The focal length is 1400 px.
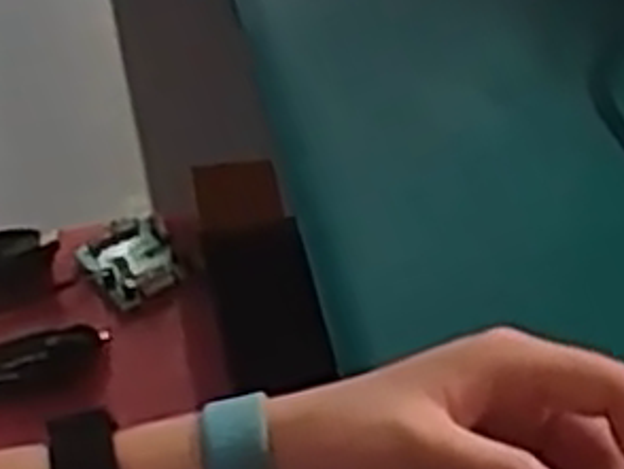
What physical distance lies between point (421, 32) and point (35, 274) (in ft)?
0.88

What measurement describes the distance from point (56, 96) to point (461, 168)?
42.2cm

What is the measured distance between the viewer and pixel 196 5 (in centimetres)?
104.5

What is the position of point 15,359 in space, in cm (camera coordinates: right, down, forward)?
(-16.1, 6.8, 75.2)

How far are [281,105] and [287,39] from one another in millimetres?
31

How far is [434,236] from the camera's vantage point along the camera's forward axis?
710 millimetres

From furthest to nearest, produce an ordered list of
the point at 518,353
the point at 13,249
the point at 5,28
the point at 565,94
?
the point at 5,28 → the point at 13,249 → the point at 565,94 → the point at 518,353

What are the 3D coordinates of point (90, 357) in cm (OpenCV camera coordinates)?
(-12.1, 6.7, 75.9)

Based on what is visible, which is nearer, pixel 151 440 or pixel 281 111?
pixel 151 440

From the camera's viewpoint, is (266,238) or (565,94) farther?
(266,238)

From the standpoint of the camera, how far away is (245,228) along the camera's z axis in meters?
0.83

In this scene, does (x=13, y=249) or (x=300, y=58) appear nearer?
(x=300, y=58)

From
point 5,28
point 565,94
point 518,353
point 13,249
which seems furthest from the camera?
point 5,28

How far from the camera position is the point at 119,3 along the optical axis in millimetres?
1053

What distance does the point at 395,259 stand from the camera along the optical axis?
0.72 m

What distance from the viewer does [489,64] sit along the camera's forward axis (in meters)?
0.67

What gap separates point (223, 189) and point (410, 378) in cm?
43.8

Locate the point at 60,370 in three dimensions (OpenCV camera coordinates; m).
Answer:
(-0.136, 0.074, 0.754)

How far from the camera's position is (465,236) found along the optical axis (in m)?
0.71

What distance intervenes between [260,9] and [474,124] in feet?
0.38

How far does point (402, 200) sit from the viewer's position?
27.59 inches

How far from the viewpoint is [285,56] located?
66.9 centimetres

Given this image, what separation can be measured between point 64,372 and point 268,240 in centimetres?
14.7
